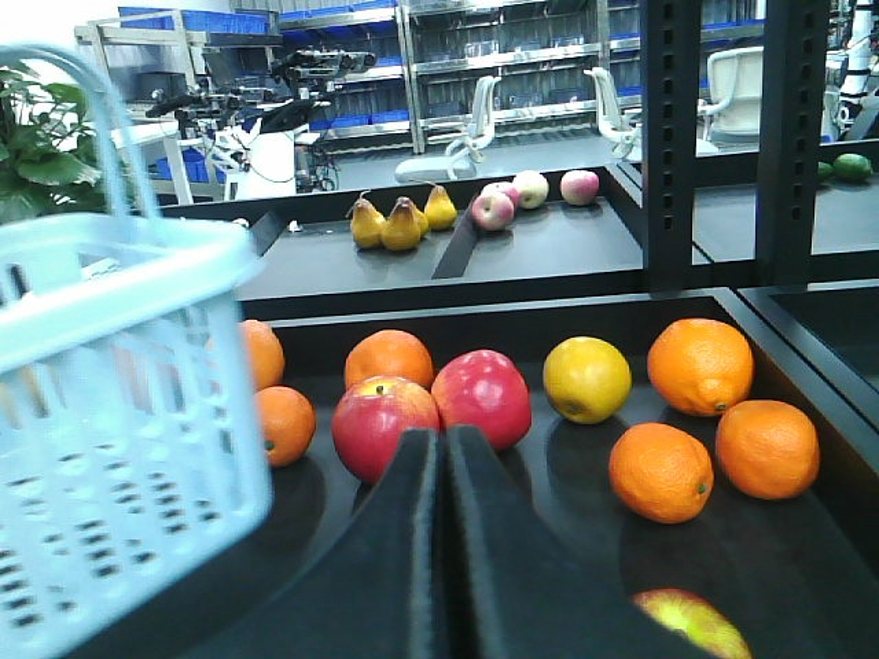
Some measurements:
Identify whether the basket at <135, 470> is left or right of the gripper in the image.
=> left
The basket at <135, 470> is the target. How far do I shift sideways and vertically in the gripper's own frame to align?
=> left by 5.7 inches; down by 4.5 inches
